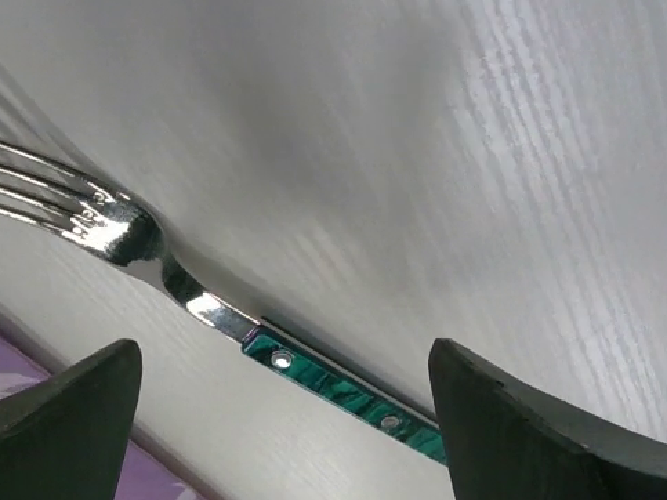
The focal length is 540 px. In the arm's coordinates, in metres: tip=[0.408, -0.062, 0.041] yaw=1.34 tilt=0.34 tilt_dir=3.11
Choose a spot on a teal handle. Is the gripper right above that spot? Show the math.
Teal handle: pixel (274, 350)
Spot straight below the gripper: (289, 299)
Error right in the picture ≈ -0.005 m
Error up in the picture ≈ -0.015 m
Picture right, in the arm's axes = (cos(yaw), sin(yaw)) = (cos(1.34), sin(1.34)) = (0.229, 0.973)
Picture up, in the arm's axes = (-sin(yaw), cos(yaw)) = (-0.973, 0.229)
Move = error right × picture right + error up × picture up = -0.005 × (0.229, 0.973) + (-0.015) × (-0.973, 0.229) = (0.013, -0.008) m
New position = tip + move = (0.408, -0.062) + (0.013, -0.008) = (0.421, -0.070) m
Length of the move = √(0.013² + (-0.008)²) = 0.015 m
Lined up (within 0.02 m)? 0.015 < 0.02, so yes
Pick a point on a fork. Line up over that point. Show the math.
Fork: pixel (93, 214)
Spot straight below the gripper: (289, 299)
Error right in the picture ≈ -0.058 m
Error up in the picture ≈ 0.028 m
Picture right, in the arm's axes = (cos(yaw), sin(yaw)) = (cos(1.34), sin(1.34)) = (0.229, 0.973)
Picture up, in the arm's axes = (-sin(yaw), cos(yaw)) = (-0.973, 0.229)
Move = error right × picture right + error up × picture up = -0.058 × (0.229, 0.973) + 0.028 × (-0.973, 0.229) = (-0.041, -0.050) m
New position = tip + move = (0.408, -0.062) + (-0.041, -0.050) = (0.367, -0.112) m
Length of the move = √((-0.041)² + (-0.050)²) = 0.065 m
Lined up before moving (within 0.02 m)? 0.065 ≥ 0.02, so no
